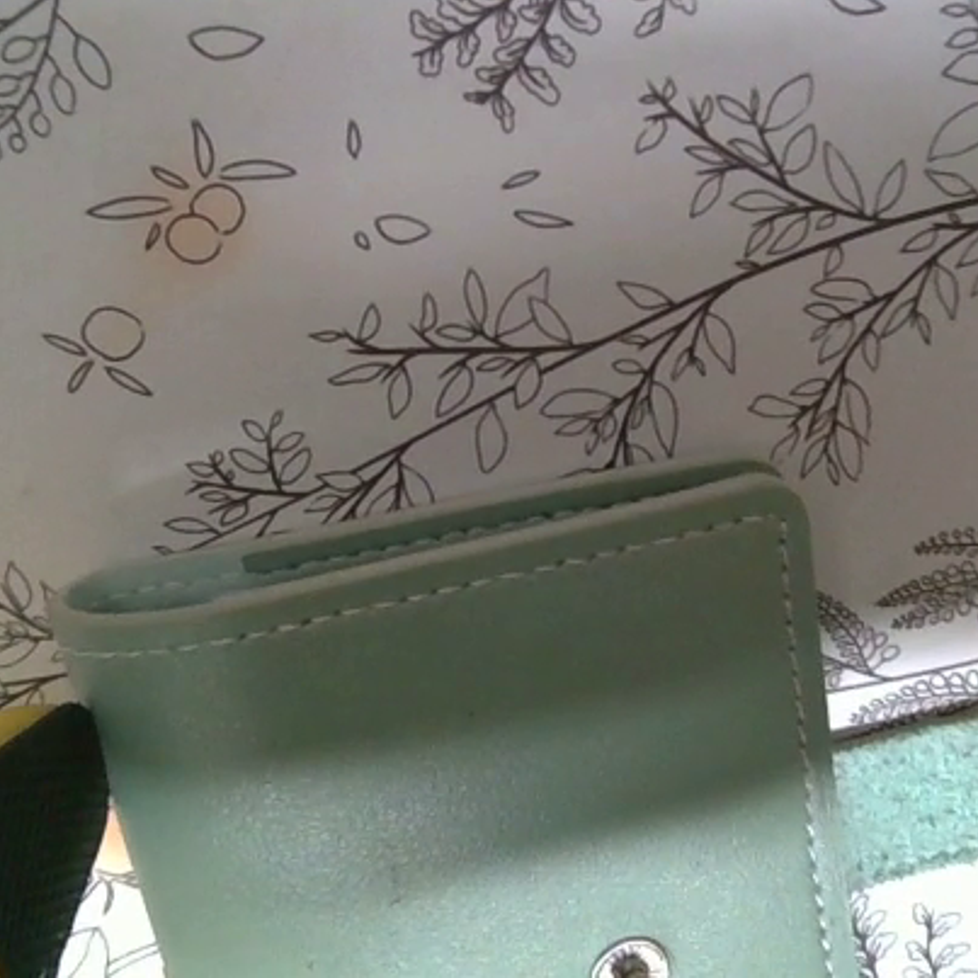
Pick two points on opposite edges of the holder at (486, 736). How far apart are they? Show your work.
Real size ≈ 7.8 cm
Edges: (111, 793), (825, 714)
Apparent size = √((825 - 111)² + (793 - 714)²) = 718 px
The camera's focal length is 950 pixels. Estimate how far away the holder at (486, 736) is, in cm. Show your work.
Distance from the camera = focal length · real size / apparent size = 950 · 7.8 / 718 = 10.3 cm
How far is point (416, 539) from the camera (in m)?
0.10
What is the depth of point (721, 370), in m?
0.10
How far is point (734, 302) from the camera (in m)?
0.10
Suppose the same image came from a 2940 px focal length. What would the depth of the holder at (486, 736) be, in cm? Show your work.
Distance from the camera = focal length · real size / apparent size = 2940 · 7.8 / 718 = 31.9 cm
